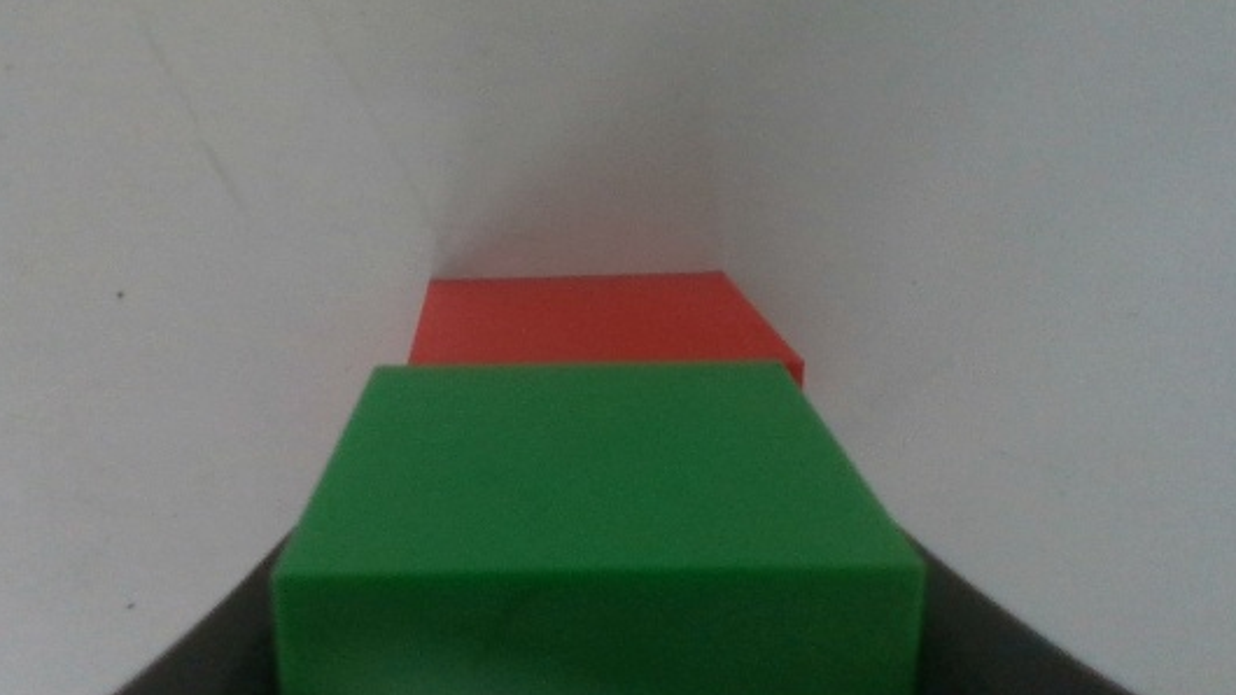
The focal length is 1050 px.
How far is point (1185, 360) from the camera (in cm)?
18.7
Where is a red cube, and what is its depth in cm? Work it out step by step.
Position in the image: (598, 325)
Edges: (423, 311), (772, 328)
Span in pixels = √((772 − 423)² + (328 − 311)²) = 349 px
Actual span ≈ 5.5 cm
Depth = focal length × actual span ÷ span in pixels = 1050 × 5.5 ÷ 349 = 16.5 cm
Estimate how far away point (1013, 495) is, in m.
0.192
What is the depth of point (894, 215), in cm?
17.8
